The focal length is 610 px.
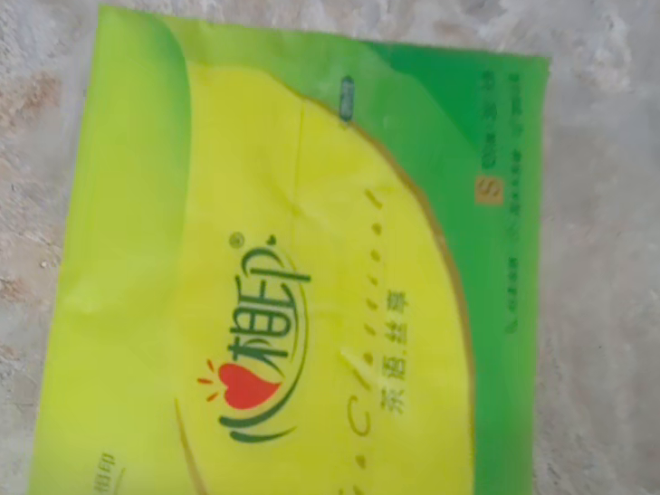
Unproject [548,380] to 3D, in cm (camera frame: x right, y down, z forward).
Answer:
(6.3, 3.8, 18.5)

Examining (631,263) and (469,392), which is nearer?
(469,392)

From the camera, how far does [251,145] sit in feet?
0.425

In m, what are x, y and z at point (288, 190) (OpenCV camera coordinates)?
(-0.009, -0.010, 0.127)

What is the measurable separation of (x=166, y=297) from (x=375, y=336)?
0.136 feet

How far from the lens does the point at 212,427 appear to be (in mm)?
108

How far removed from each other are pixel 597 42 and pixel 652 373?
0.101 meters

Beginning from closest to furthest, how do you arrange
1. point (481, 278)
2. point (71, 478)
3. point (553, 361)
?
point (71, 478), point (481, 278), point (553, 361)

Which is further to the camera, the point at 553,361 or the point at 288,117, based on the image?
the point at 553,361

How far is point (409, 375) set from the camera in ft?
0.384

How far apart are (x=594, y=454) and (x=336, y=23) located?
0.150 meters

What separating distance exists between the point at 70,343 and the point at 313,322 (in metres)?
0.048

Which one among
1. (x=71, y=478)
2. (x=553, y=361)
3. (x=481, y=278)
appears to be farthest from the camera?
(x=553, y=361)

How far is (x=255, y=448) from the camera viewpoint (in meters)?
0.108

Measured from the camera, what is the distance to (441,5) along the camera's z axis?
22.5cm

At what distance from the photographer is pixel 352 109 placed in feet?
0.449

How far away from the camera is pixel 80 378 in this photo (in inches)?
4.35

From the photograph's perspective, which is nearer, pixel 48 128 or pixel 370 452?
pixel 370 452

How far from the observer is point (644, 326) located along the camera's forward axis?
19.4cm

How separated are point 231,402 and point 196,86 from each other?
0.207 feet

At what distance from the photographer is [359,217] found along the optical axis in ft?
0.418

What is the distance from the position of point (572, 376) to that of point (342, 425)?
101 millimetres

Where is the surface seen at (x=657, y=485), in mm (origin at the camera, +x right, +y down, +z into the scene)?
(92, 64, 178)
